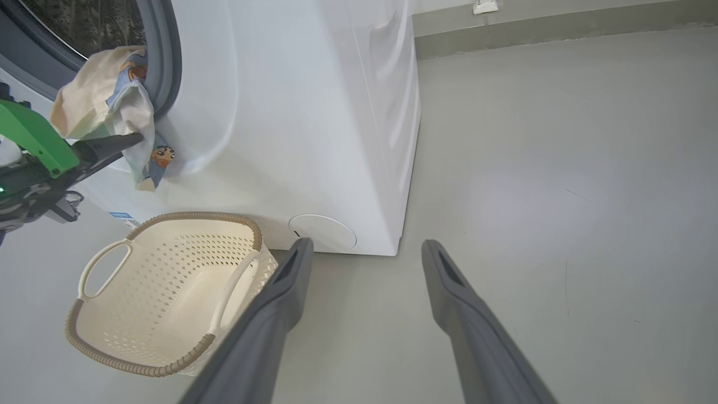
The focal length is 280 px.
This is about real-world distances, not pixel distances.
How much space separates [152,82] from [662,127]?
0.779 m

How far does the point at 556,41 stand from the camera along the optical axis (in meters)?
0.753

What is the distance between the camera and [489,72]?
740 mm

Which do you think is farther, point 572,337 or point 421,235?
point 421,235

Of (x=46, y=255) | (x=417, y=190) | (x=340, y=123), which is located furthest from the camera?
(x=46, y=255)

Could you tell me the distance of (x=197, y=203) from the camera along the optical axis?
42.8 cm

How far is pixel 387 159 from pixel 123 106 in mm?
303

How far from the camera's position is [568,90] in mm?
606

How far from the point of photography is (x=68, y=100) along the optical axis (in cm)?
31.1

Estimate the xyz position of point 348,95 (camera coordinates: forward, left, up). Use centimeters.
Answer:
(22.7, 0.8, 8.7)

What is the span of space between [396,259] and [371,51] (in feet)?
0.979

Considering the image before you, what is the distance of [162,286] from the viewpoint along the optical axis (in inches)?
19.38

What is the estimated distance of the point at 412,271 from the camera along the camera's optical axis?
1.384ft

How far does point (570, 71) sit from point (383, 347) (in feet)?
2.467

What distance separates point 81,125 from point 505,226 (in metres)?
0.571

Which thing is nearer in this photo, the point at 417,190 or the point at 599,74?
the point at 417,190

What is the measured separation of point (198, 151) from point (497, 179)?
0.475m

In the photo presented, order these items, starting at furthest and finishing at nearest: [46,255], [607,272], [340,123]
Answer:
[46,255] > [607,272] > [340,123]

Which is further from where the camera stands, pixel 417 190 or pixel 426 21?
pixel 426 21

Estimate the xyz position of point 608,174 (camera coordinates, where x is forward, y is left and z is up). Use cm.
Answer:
(43.9, -40.8, 4.5)

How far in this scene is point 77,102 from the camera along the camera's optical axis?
309mm

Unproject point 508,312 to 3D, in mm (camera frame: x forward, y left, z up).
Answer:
(349, -192, -141)

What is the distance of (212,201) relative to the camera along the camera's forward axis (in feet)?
1.349
